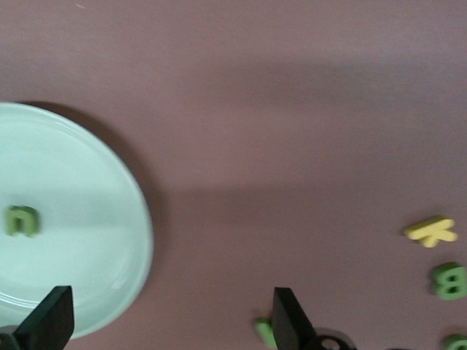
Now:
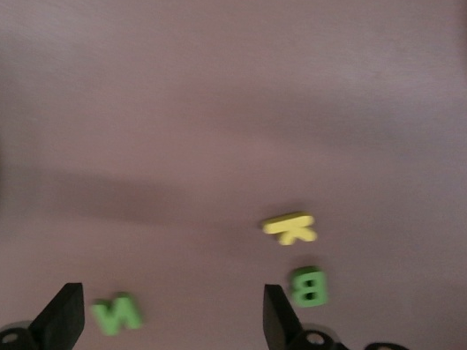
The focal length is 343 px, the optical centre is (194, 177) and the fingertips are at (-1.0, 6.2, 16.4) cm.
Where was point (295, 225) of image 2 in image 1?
[437, 228]
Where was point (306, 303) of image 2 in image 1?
[449, 296]
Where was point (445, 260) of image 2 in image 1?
out of view
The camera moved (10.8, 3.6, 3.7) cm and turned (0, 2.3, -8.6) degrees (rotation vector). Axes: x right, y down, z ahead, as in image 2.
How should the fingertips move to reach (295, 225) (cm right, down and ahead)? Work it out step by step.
Match in image 1: (437, 228)
Lens distortion: small
Without the rotation = (437, 228) rotated by (0, -2.3, 8.6) degrees = (407, 260)
Disparity in x = 407 - 295 = 112 px
Pixels from centre = 407 - 194 = 213 px
Depth = (focal length * move right - pixels from centre * move ahead) / disparity = (343 * 10.8 - 213 * 3.7) / 112 = (3704.4 - 788.1) / 112 = 2916.3 / 112 = 26.0 cm
Right of the camera = (x - centre x) * depth / focal length = (295 - 194) * 26.0 / 343 = 7.7 cm
Down from the camera = (y - centre y) * depth / focal length = (225 - 177) * 26.0 / 343 = 3.6 cm
From the fingertips = (right, down, depth) - fingertips = (7.7, 3.6, 26.0) - (-1.0, 6.2, 16.4) = (8.7, -2.6, 9.6) cm
If I closed now, would that point be between the fingertips? no
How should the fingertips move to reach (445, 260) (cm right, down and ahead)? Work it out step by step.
Match in image 1: out of view, so can't triangulate
Depth ~ 26.7 cm
Right of the camera ~ 19.8 cm
Down from the camera ~ 6.6 cm
From the fingertips = (right, down, depth) - fingertips = (19.8, 6.6, 26.7) - (-1.0, 6.2, 16.4) = (20.8, 0.4, 10.3) cm
If I closed now, would that point be between the fingertips? no
